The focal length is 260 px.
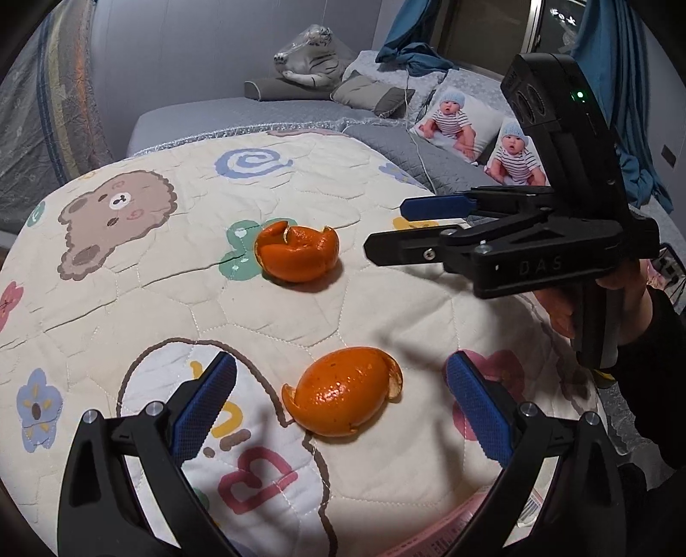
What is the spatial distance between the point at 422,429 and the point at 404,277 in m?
0.134

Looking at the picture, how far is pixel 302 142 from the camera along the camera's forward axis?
417mm

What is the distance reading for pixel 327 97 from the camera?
5.191ft

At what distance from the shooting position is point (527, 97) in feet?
0.327

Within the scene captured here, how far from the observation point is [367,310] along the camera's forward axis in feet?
0.679

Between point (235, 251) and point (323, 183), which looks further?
point (323, 183)

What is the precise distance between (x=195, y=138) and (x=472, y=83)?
1480 mm

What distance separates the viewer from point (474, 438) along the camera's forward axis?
13.8cm

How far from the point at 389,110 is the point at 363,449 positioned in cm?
167.7

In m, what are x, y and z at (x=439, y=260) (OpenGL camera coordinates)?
(0.046, 0.008, -0.120)

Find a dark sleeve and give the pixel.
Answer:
[657,351]

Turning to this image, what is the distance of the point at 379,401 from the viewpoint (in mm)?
139

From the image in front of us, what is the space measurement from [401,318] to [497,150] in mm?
1209

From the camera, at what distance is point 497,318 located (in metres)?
0.210

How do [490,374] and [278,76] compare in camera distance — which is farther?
[278,76]

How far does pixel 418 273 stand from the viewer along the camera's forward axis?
240 mm

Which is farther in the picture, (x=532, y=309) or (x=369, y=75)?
(x=369, y=75)

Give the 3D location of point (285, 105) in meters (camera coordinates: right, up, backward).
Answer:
(-0.343, 1.029, -1.295)
